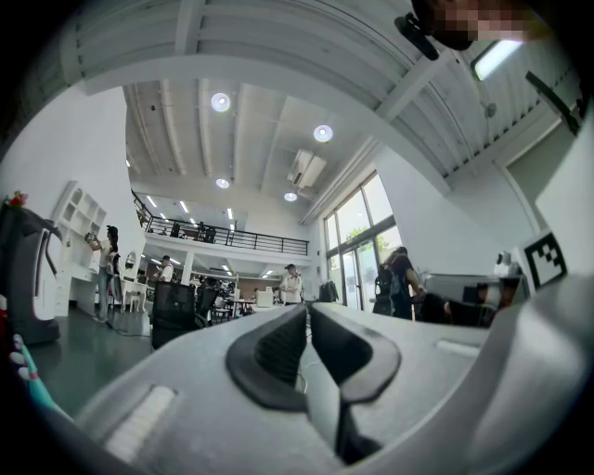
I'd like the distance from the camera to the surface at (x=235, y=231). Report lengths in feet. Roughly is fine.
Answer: 18 feet
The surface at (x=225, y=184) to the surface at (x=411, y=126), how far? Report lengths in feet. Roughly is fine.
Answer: 18 feet
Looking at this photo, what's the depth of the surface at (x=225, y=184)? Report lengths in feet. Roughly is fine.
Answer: 15 feet
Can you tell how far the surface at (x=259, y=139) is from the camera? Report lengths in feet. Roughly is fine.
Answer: 14 feet
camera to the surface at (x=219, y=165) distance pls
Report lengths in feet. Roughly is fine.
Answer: 17 feet
